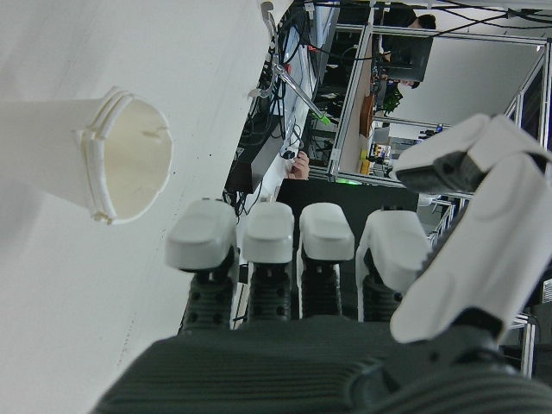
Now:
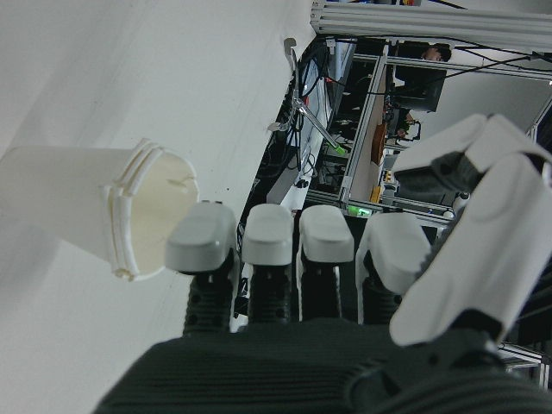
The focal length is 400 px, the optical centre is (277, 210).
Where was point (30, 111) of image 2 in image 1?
[3, 68]
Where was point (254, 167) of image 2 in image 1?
[237, 135]
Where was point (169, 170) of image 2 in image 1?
[142, 120]
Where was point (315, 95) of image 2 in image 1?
[297, 63]
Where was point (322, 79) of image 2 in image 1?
[304, 47]
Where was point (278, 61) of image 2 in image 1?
[255, 25]
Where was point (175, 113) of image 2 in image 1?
[151, 75]
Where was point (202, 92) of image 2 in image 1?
[178, 55]
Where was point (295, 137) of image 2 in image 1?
[278, 105]
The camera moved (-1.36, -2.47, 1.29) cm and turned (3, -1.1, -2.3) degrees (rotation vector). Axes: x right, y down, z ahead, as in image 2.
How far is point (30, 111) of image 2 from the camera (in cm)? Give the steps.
In image 1: (3, 68)
Lens distortion: small
Without the rotation = (3, 68) rotated by (-3, 1.1, 2.3) degrees = (24, 82)
Disparity in y = 82 − 111 = -29 px
Pixels from centre = 82 − 210 = -128 px
Depth = (focal length × move down − pixels from centre × move ahead) / disparity = (400 × (-2.47) − (-128) × 1.29) / (-29) = (-988 − (-165.12)) / (-29) = -822.88 / (-29) = 28.4 cm
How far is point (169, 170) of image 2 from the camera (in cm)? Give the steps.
In image 1: (142, 120)
Lens distortion: small
Without the rotation = (142, 120) rotated by (-3, 1.1, 2.3) degrees = (155, 137)
Disparity in y = 137 − 170 = -33 px
Pixels from centre = 137 − 210 = -73 px
Depth = (focal length × move down − pixels from centre × move ahead) / disparity = (400 × (-2.47) − (-73) × 1.29) / (-33) = (-988 − (-94.17)) / (-33) = -893.83 / (-33) = 27.1 cm
